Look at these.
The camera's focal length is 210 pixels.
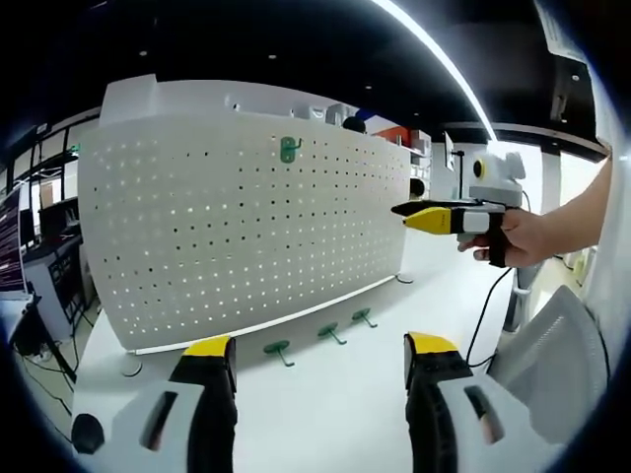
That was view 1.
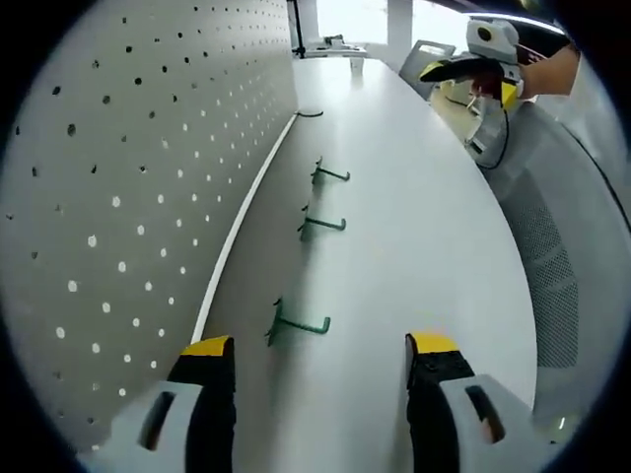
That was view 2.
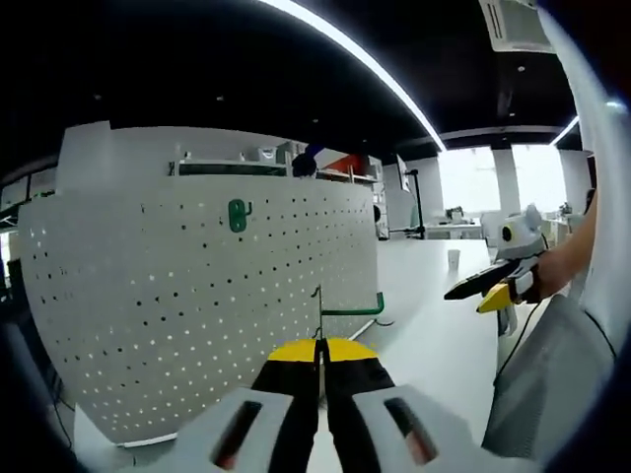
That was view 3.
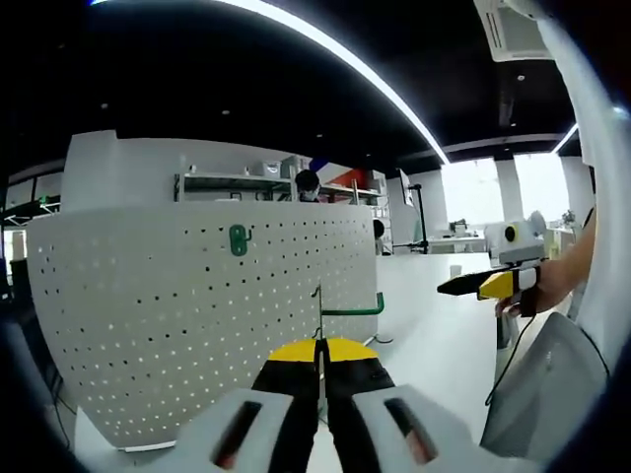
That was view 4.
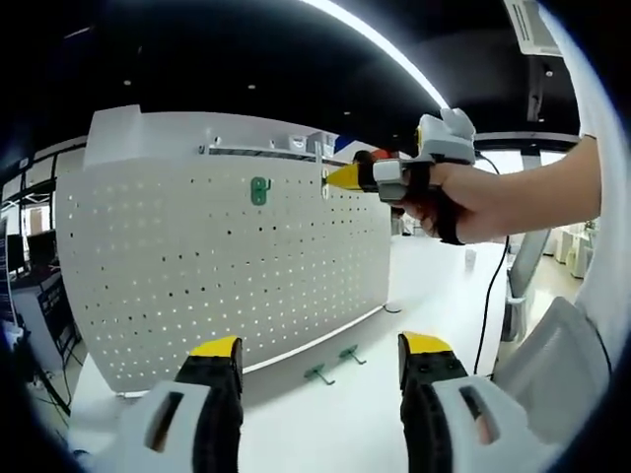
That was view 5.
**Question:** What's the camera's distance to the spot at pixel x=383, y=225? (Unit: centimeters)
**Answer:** 52.8 cm

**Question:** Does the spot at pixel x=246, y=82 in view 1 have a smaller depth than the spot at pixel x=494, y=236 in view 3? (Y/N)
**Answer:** Y

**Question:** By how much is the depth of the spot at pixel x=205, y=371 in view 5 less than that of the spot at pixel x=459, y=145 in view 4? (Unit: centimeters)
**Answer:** 370.4 cm

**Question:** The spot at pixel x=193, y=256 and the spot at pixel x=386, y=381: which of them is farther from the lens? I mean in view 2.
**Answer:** the spot at pixel x=193, y=256

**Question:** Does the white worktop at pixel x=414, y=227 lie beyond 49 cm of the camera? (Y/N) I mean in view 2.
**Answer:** N

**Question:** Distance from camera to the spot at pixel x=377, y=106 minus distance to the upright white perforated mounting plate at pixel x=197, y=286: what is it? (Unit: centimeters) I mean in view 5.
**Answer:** 261.9 cm

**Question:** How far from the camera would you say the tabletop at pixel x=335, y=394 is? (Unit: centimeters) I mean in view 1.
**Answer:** 22.6 cm

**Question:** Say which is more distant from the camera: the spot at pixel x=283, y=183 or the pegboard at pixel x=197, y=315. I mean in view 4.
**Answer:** the spot at pixel x=283, y=183

